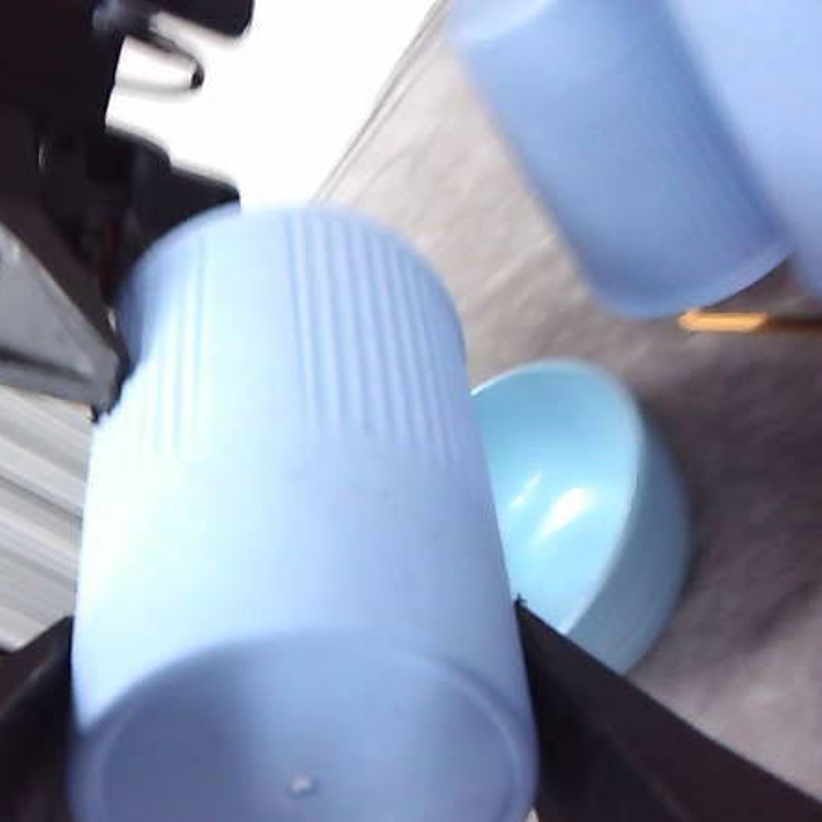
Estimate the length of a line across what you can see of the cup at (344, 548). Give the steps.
Real size ≈ 5.5 cm
Opposite edges: (82, 548), (502, 548)
Size in pixels = 502 − 82 = 420 px
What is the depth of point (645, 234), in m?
0.245
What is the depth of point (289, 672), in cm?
9.1
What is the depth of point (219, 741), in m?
0.093
